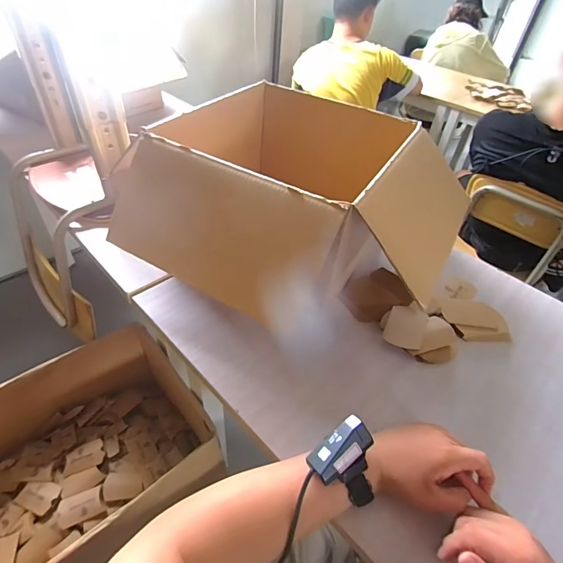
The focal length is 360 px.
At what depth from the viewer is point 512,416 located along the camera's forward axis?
497 mm

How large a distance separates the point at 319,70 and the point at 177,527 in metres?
1.750

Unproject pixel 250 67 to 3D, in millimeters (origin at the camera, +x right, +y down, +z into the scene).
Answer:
(-160, -1108, 1850)

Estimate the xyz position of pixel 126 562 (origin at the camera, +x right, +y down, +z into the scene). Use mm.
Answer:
(-133, 242, 307)

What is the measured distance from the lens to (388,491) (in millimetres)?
431

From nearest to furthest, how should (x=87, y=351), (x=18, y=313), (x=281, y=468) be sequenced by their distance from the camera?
(x=281, y=468) → (x=87, y=351) → (x=18, y=313)

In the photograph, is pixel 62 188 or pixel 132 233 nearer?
pixel 132 233

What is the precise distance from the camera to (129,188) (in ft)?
1.815

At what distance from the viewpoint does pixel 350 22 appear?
149.3 cm

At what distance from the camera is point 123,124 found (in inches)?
27.33

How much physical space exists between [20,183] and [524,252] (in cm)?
147.2

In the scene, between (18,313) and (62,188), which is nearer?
(62,188)

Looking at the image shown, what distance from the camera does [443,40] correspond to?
6.885 ft

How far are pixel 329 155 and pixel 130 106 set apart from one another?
2.602 feet

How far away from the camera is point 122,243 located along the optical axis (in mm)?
565

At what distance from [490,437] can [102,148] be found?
0.818 meters

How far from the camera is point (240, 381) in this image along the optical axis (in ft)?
1.723

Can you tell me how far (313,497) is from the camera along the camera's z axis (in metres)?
0.366

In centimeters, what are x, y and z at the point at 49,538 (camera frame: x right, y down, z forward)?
(-46.7, 51.8, 72.2)

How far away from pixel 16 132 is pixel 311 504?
1206mm

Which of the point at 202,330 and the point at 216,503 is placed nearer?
the point at 216,503

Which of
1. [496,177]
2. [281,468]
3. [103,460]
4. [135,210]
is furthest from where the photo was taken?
[496,177]

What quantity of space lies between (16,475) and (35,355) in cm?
120.9
